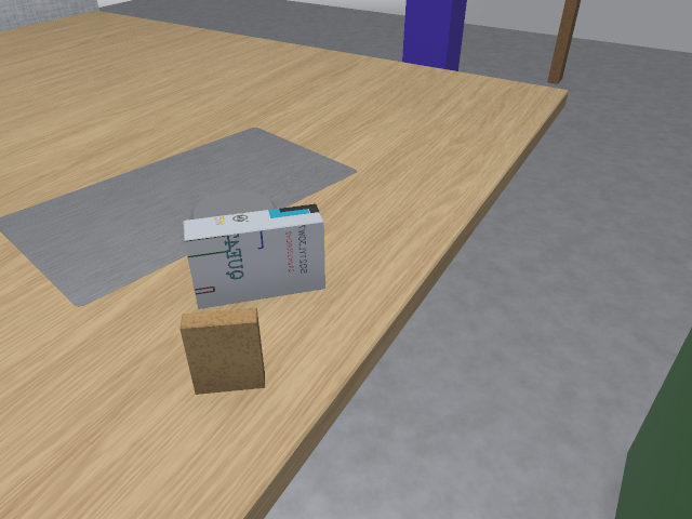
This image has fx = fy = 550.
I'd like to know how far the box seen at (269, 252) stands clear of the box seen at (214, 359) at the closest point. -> 80mm
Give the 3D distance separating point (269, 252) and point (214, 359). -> 111mm
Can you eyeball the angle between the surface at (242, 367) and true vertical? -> 0 degrees
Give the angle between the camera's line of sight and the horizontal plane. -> 36 degrees
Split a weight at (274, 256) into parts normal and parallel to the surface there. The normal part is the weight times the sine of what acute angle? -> 0 degrees
